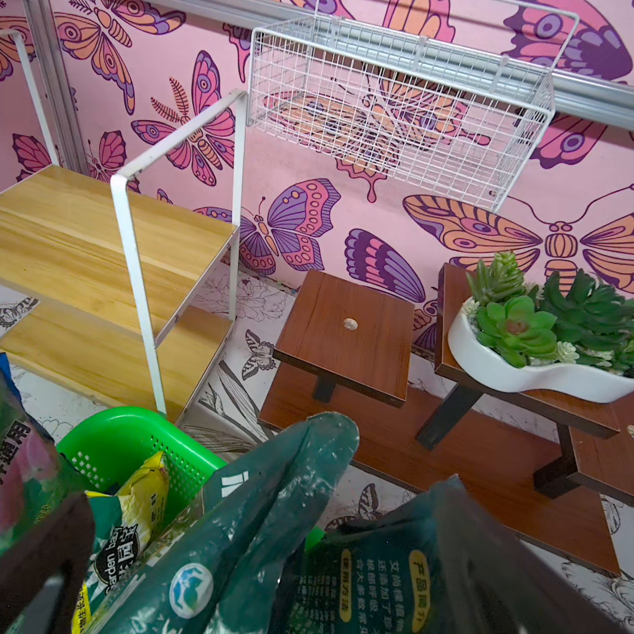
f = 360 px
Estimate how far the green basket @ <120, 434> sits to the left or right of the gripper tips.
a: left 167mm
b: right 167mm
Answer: a
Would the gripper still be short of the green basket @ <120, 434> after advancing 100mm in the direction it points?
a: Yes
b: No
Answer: a
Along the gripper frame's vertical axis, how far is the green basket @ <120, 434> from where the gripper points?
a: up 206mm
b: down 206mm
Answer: b
